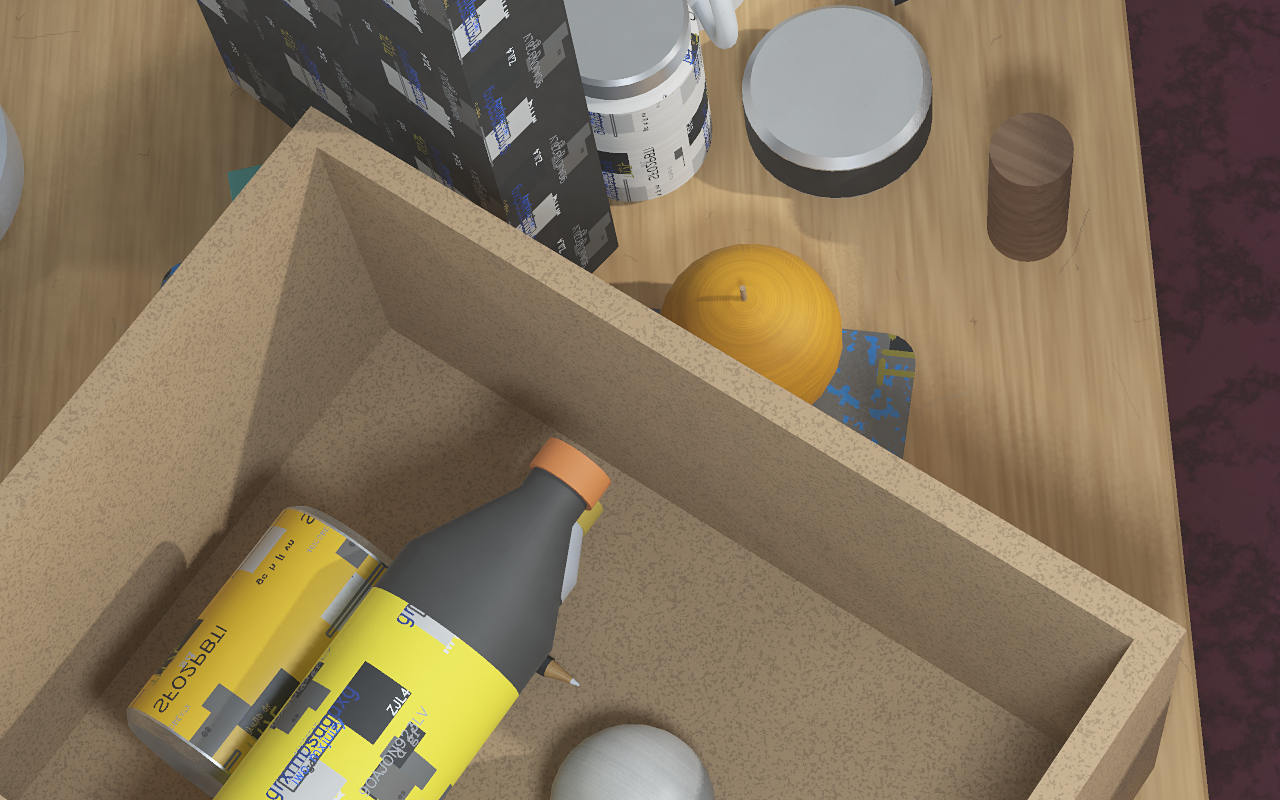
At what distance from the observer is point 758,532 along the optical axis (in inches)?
47.07

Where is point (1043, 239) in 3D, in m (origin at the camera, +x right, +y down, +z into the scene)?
(0.177, -0.070, 1.256)

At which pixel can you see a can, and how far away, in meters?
(254,645), 1.114 meters

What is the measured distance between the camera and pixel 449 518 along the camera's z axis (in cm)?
124.5

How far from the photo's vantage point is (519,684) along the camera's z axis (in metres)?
1.091

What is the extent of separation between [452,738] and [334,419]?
9.44 inches

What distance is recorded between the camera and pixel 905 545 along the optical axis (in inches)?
42.94

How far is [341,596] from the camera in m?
1.123

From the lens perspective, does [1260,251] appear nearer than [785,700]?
No

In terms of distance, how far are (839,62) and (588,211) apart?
13.7 cm

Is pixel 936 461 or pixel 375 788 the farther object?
pixel 936 461

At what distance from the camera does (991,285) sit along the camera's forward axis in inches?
50.02

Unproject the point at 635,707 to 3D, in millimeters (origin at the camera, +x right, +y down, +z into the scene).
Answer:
(-2, 129, 1202)

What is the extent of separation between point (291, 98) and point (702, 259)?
212mm

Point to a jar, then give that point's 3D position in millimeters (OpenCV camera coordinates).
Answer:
[642,92], at (1, -131, 1219)

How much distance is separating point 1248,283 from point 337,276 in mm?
1051

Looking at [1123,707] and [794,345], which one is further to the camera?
[794,345]

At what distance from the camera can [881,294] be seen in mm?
1274

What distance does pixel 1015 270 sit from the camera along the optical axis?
1272mm
